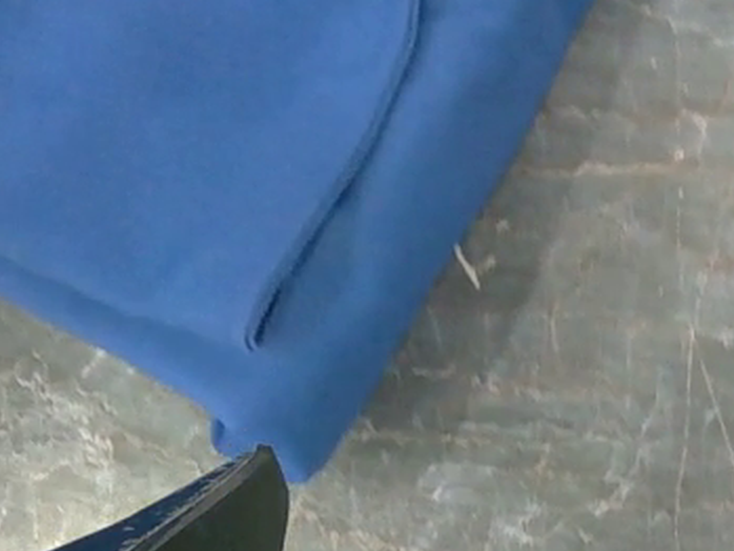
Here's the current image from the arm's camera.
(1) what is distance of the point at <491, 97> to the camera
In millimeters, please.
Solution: about 265 millimeters
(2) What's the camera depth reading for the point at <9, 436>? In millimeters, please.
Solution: about 316 millimeters
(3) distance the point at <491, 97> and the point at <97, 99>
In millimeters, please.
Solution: about 104 millimeters
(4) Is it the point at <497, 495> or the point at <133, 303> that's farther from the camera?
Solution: the point at <497, 495>
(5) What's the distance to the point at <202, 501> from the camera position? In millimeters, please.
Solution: about 120 millimeters
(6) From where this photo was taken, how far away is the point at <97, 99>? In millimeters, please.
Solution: about 258 millimeters
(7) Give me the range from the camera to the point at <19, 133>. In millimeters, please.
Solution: about 256 millimeters
